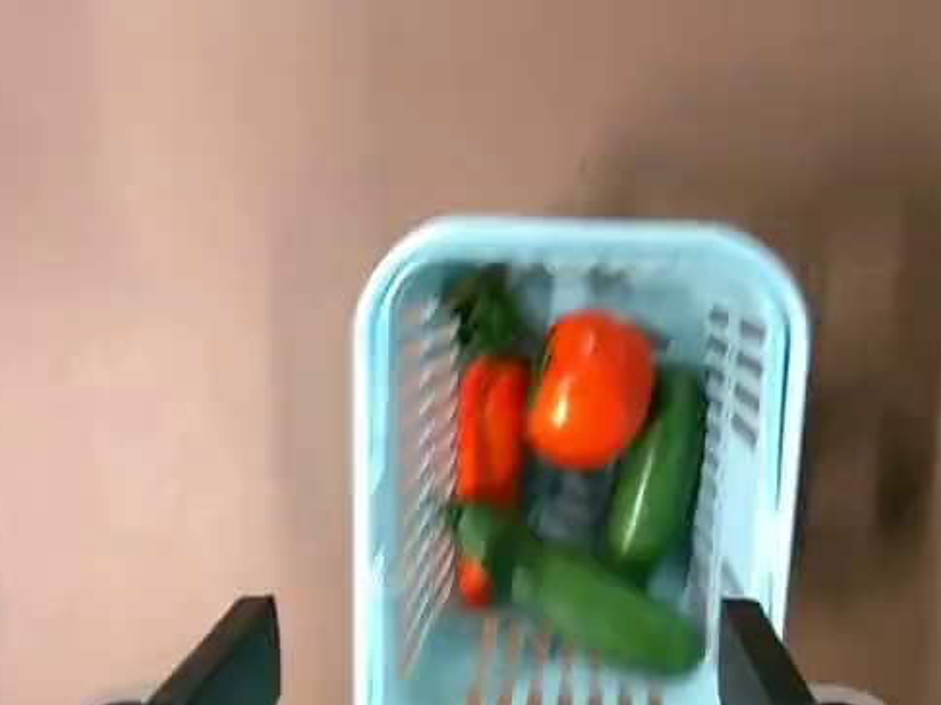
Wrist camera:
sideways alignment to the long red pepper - Left by 2.7 cm
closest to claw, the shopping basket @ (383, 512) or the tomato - The shopping basket
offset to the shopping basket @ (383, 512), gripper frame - Left by 6.8 cm, down by 4.8 cm, forward by 19.2 cm
